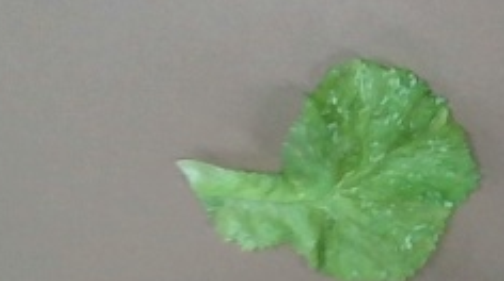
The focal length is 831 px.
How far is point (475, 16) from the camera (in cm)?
47.3
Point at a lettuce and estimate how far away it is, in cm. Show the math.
Pixel: (353, 171)
Edges: (245, 250), (457, 121)
Span in the image = sqrt((457 - 245)^2 + (250 - 121)^2) = 248 px
Real span: about 14.7 cm
Distance from the camera = focal length * real span / span in the image = 831 * 14.7 / 248 = 49.3 cm
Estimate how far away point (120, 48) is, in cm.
48.5
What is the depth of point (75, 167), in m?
0.495
